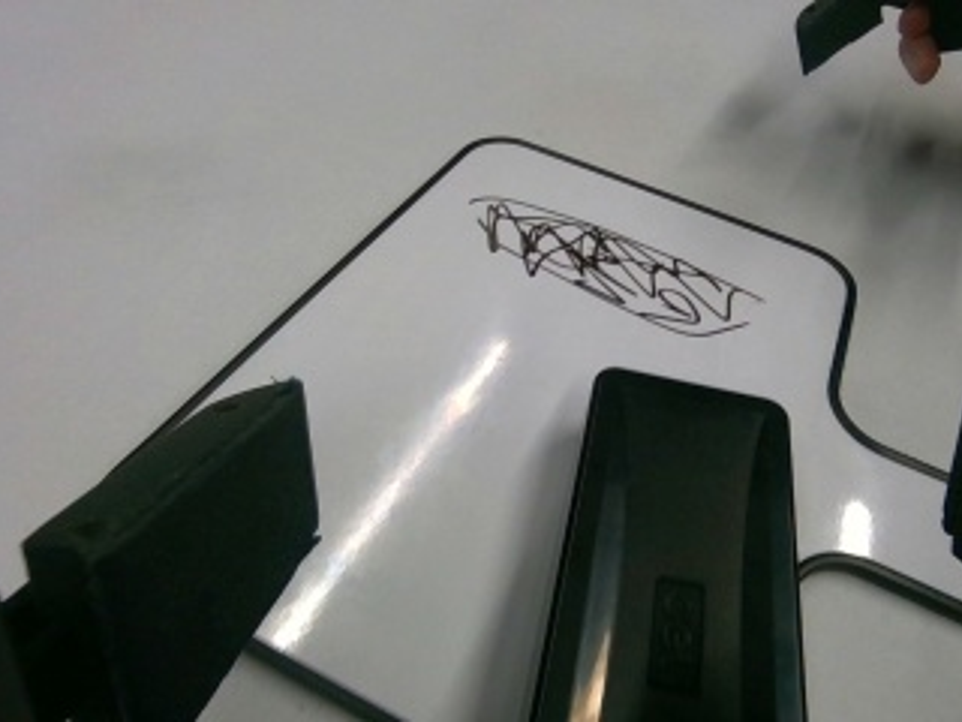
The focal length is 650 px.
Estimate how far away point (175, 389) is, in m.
0.178
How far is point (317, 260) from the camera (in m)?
0.218
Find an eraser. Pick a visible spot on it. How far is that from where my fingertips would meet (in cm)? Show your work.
Where the fingertips would meet: at (630, 398), depth ≈ 11.2 cm
Eraser: at (677, 555), depth ≈ 13.1 cm
Ahead = object depth − fingertip depth = 13.1 − 11.2 = 1.9 cm
Right of the fingertips ≈ 1.1 cm
Down from the fingertips ≈ 3.3 cm
Distance = √(ahead² + right² + down²) = √(1.9² + 1.1² + 3.3²) = 4.0 cm
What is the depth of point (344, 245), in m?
0.224
